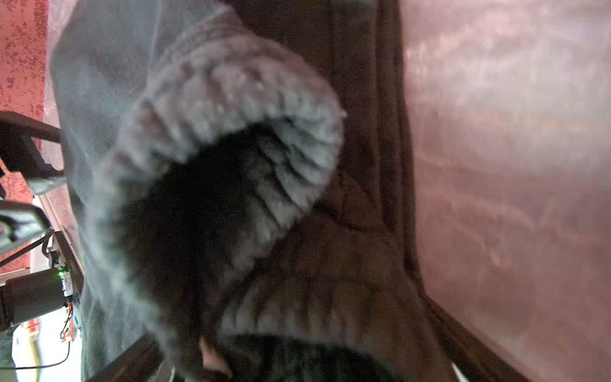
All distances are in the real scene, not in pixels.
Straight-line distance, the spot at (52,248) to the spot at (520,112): 63.0 cm.
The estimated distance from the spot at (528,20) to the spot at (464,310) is 10.3 cm.
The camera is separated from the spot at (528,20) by 7.4 cm.
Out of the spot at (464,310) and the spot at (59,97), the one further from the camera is the spot at (59,97).
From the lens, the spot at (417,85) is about 9.2 cm away.
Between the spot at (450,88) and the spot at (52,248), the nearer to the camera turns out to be the spot at (450,88).
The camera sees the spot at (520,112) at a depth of 7.6 cm.
